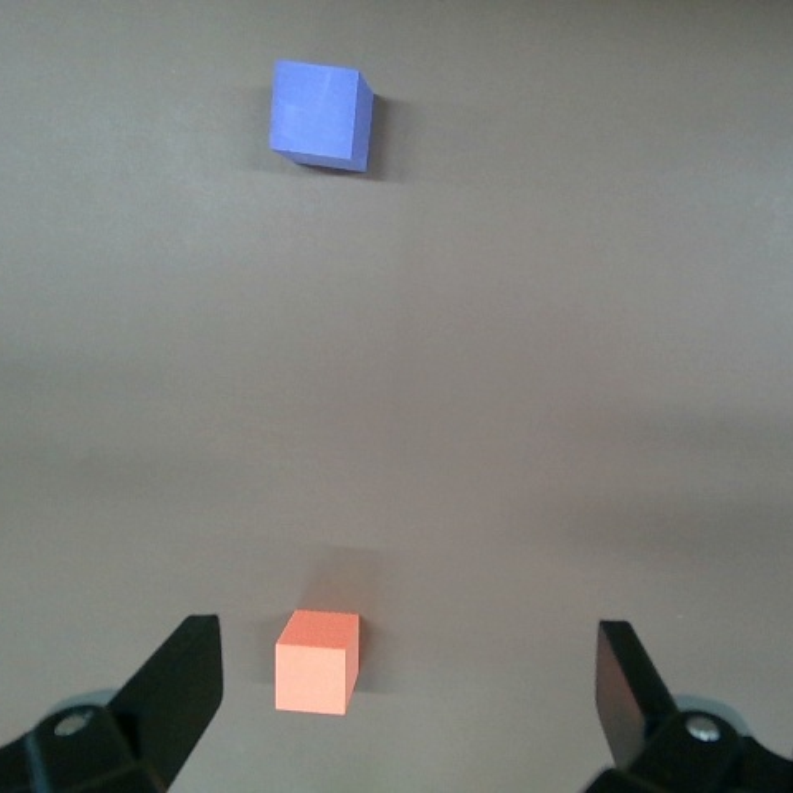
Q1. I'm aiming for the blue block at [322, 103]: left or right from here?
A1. Confirmed: left.

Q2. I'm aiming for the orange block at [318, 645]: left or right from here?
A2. Confirmed: left.

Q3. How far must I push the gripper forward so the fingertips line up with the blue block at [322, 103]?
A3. Roughly 12.0 in.

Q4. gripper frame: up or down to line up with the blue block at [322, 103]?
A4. Move the gripper up.

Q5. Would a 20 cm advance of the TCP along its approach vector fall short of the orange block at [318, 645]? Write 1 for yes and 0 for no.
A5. 1

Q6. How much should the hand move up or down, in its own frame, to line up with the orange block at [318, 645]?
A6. You'd move 7.5 in down.

